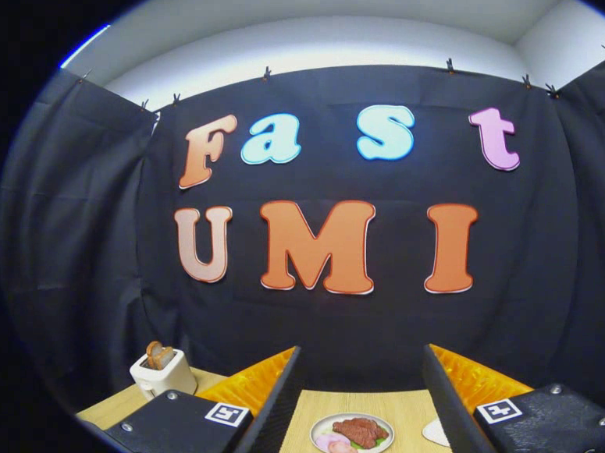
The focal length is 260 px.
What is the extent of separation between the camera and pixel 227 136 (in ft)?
3.062

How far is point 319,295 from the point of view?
78.0 cm

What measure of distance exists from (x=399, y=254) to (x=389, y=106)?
1.887ft

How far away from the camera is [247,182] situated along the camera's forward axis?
2.892ft

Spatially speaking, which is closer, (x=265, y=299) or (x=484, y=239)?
(x=484, y=239)

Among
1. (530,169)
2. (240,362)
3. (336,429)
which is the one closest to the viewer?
(336,429)

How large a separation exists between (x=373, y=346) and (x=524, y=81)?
1.390 meters

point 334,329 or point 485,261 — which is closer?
point 485,261

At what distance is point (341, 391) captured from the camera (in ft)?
2.409

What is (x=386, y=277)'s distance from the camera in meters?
0.722

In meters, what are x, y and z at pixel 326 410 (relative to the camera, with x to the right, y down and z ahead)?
(0.028, 0.597, 0.549)

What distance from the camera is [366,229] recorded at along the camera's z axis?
0.744 m

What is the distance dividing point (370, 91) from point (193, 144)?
2.456 ft

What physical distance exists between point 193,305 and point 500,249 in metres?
1.160

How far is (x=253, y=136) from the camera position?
0.896m

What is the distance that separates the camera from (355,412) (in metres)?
0.487

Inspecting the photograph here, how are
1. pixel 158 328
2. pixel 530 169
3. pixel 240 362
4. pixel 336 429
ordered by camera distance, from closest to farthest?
pixel 336 429, pixel 530 169, pixel 240 362, pixel 158 328

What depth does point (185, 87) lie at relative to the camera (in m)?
1.114

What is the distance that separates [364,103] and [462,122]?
344 millimetres

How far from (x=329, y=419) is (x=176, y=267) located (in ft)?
2.797

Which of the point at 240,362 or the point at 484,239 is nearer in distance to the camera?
the point at 484,239

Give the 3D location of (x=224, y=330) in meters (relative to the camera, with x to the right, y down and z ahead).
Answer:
(-0.325, 0.443, 0.889)

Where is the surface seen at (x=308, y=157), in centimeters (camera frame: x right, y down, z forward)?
(1.2, -25.8, 81.7)
